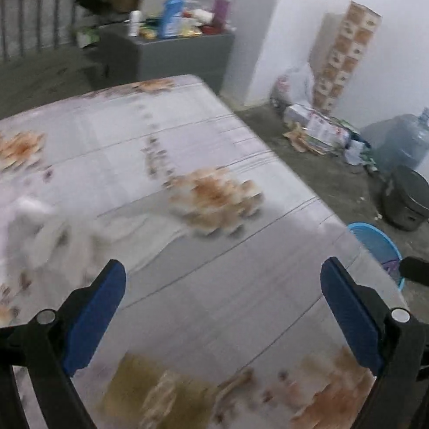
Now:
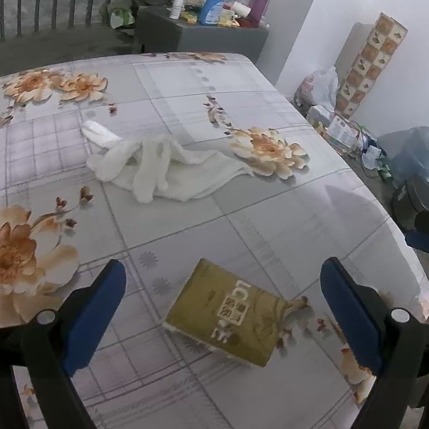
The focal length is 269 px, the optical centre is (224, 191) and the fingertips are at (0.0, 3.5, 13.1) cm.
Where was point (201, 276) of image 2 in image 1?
[125, 370]
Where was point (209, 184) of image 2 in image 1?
[140, 257]
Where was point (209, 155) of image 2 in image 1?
[140, 222]
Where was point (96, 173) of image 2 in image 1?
[30, 258]
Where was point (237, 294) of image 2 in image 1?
[162, 388]
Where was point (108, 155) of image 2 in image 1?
[39, 238]
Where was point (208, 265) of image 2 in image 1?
[132, 359]
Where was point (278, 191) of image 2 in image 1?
[223, 249]
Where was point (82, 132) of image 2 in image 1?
[19, 207]
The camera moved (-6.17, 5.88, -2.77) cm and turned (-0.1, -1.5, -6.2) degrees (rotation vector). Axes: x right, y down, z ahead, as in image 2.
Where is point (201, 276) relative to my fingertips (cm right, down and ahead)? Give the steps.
Match in image 1: (125, 370)
Lens distortion: too large to triangulate
Depth by eye ≈ 17.5 cm
Right of the camera ≈ -1.6 cm
Down from the camera ≈ 5.8 cm
Offset = (right, down, depth) - fingertips = (-1.6, 5.8, 17.5) - (0.0, 3.5, 13.1) = (-1.6, 2.3, 4.4) cm
Between the fingers? no
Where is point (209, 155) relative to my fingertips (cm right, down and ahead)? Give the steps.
Match in image 1: (140, 222)
Lens distortion: small
Without the rotation = (140, 222) rotated by (0.1, 1.5, 6.2) degrees = (145, 212)
Parallax in x = 145 - 209 = -64 px
Pixels from centre = 145 - 224 = -79 px
Depth = (focal length * move right - pixels from centre * move ahead) / parallax = (269 * (-6.17) - (-79) * (-2.77)) / (-64) = (-1659.73 - 218.83) / (-64) = -1878.56 / (-64) = 29.4 cm
Right of the camera = (x - centre x) * depth / focal length = (209 - 224) * 29.4 / 269 = -1.6 cm
Down from the camera = (y - centre y) * depth / focal length = (155 - 191) * 29.4 / 269 = -3.9 cm
Offset = (right, down, depth) - fingertips = (-1.6, -3.9, 29.4) - (0.0, 3.5, 13.1) = (-1.6, -7.4, 16.3) cm
Between the fingers? no
